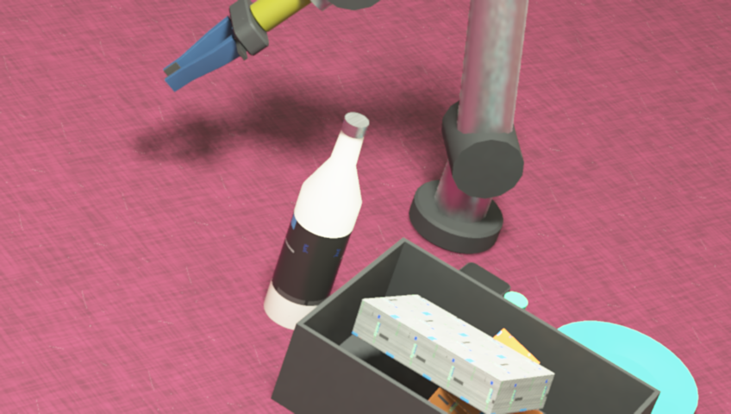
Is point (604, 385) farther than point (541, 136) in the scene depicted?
No

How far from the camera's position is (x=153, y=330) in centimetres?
317.3

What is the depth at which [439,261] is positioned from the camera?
10.648ft

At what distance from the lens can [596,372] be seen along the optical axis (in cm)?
318.8

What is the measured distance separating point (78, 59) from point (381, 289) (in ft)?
2.01

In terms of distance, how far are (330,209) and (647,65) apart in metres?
1.03

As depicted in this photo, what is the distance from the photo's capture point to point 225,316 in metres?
3.24

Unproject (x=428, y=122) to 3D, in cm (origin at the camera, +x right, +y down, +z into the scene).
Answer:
(9.1, -12.1, 372.4)

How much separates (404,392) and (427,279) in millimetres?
276

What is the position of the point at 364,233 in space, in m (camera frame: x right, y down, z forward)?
(-0.002, 0.035, 3.461)

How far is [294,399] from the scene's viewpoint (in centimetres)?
311.3

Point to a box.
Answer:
[452, 354]

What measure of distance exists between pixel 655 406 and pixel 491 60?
1.610ft

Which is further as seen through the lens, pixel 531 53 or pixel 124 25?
pixel 531 53

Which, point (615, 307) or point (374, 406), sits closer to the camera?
point (374, 406)

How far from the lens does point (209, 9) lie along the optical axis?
380.6cm

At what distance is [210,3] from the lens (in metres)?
3.82

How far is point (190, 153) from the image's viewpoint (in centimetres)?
349.8
